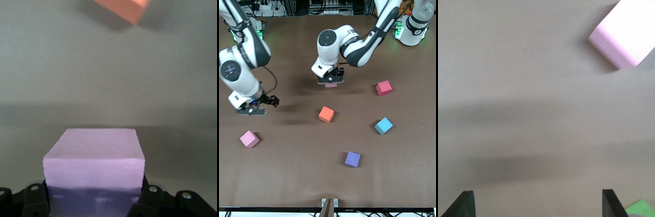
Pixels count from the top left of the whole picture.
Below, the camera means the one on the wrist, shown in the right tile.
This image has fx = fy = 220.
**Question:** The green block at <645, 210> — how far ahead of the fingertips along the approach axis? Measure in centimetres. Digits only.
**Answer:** 12.3

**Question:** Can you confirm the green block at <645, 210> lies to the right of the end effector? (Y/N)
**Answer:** Y

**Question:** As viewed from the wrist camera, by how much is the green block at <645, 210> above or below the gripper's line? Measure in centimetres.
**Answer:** down 8.9

